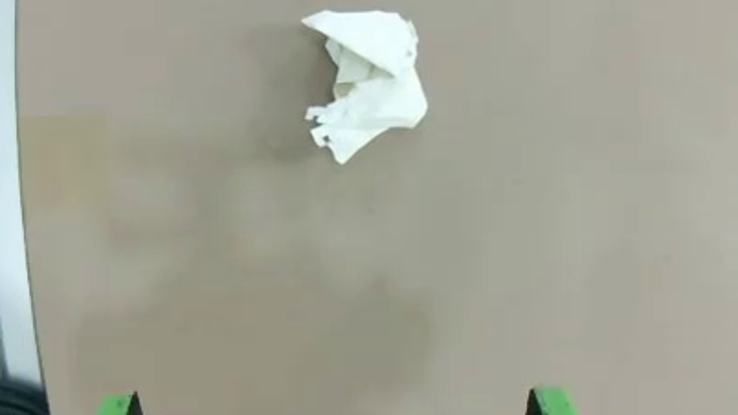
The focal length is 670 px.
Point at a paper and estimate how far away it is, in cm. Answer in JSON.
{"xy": [371, 46], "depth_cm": 26.5}
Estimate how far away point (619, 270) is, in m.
0.329
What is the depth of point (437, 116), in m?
0.311
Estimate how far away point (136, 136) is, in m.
0.287
